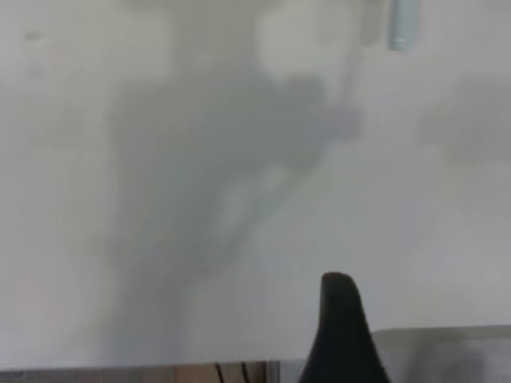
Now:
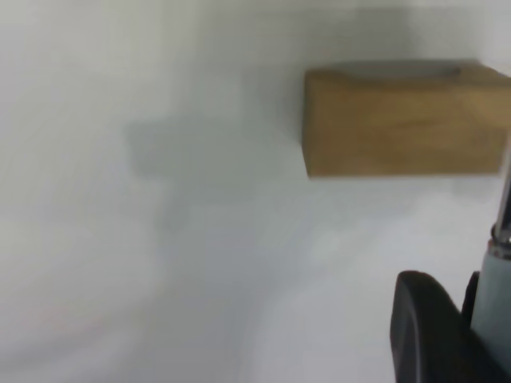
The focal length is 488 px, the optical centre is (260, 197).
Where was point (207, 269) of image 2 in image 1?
[257, 81]
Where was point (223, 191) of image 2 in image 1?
[272, 13]
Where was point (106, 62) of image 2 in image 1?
out of view
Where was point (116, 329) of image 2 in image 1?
[185, 136]
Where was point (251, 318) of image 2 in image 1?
[286, 126]
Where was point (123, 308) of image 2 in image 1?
[192, 116]
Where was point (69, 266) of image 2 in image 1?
[155, 77]
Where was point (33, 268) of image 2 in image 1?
[128, 78]
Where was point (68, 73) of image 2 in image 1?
out of view
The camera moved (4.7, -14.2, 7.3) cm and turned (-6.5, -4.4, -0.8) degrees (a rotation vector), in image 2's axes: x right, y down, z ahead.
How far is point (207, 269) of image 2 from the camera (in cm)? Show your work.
Same point in image 1: (257, 81)
Lens distortion: small
Without the rotation = (257, 81) rotated by (6.5, 4.4, 0.8) degrees = (297, 20)
Parallax in y = 20 − 269 = -249 px
Pixels from centre = 20 − 197 = -177 px
Depth = (focal length × move down − pixels from centre × move ahead) ÷ parallax = (488 × (-14.2) − (-177) × 7.3) ÷ (-249) = (-6929.6 − (-1292.1)) ÷ (-249) = -5637.5 ÷ (-249) = 22.6 cm
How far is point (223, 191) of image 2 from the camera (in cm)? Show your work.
Same point in image 1: (272, 13)
Lens distortion: small
Without the rotation = (272, 13) rotated by (6.5, 4.4, 0.8) degrees = (314, -54)
Parallax in y = -54 − 191 = -245 px
Pixels from centre = -54 − 197 = -251 px
Depth = (focal length × move down − pixels from centre × move ahead) ÷ parallax = (488 × (-14.2) − (-251) × 7.3) ÷ (-245) = (-6929.6 − (-1832.3)) ÷ (-245) = -5097.3 ÷ (-245) = 20.8 cm
